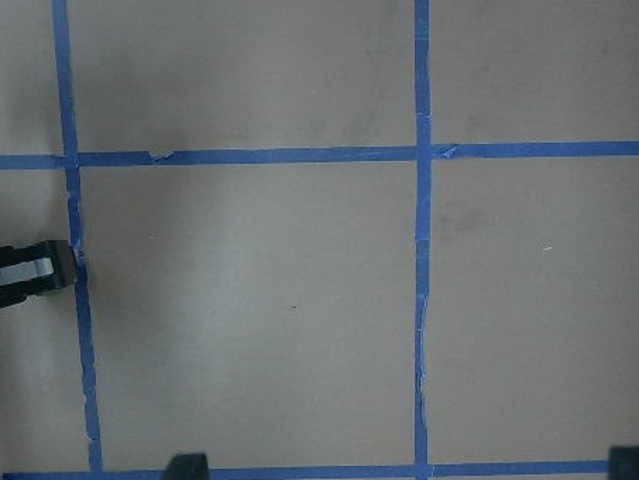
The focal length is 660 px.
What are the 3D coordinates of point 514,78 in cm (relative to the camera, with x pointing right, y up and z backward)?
(13.4, 11.1, -44.2)

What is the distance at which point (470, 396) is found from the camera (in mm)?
481

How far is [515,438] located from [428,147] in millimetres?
227

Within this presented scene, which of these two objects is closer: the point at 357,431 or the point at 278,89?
the point at 278,89

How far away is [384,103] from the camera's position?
0.449 metres

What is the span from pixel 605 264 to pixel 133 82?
35.6cm

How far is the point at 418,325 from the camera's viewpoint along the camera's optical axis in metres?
0.474

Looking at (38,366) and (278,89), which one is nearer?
(278,89)

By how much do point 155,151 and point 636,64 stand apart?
1.109 ft

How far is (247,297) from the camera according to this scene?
18.76 inches

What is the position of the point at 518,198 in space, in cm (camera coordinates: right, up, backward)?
(14.1, 2.9, -45.6)

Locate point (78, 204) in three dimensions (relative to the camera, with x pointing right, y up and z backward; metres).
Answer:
(-0.170, 0.025, -0.471)

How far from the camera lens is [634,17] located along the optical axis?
1.416 feet

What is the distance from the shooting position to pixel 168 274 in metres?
0.476

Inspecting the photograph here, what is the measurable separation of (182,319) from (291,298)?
0.080m

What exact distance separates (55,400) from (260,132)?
25.0cm

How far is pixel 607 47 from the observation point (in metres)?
0.436

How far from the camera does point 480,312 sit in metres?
0.471

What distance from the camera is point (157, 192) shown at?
467 millimetres

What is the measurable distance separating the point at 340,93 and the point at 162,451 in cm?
29.4

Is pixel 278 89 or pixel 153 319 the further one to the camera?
pixel 153 319
